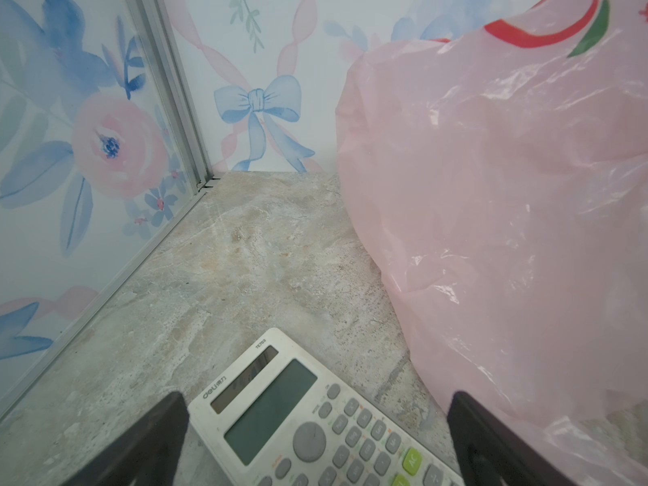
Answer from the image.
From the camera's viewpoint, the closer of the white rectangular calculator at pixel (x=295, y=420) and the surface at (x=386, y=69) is the white rectangular calculator at pixel (x=295, y=420).
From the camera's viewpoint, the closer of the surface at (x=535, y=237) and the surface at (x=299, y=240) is the surface at (x=535, y=237).
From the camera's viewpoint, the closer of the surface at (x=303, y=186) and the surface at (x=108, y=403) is the surface at (x=108, y=403).
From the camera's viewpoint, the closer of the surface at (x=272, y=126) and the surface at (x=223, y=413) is the surface at (x=223, y=413).
